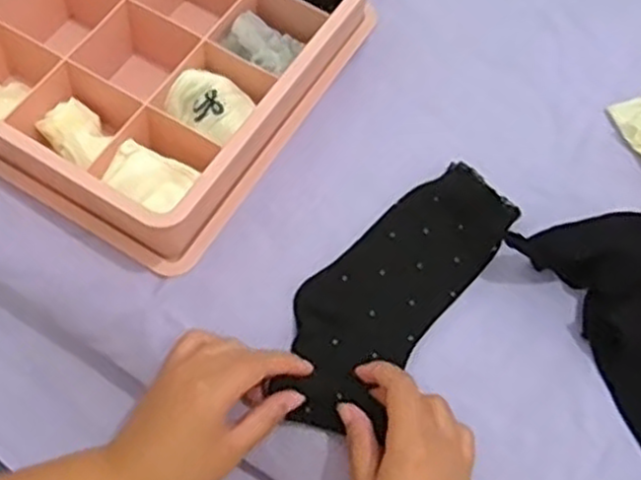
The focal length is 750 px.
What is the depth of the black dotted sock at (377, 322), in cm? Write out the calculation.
Endpoints: (462, 162), (305, 424)
Actual span: about 20.8 cm
Span in the image = sqrt((462 - 305)^2 + (424 - 162)^2) = 305 px
Depth = focal length * actual span / span in the image = 750 * 20.8 / 305 = 51.1 cm
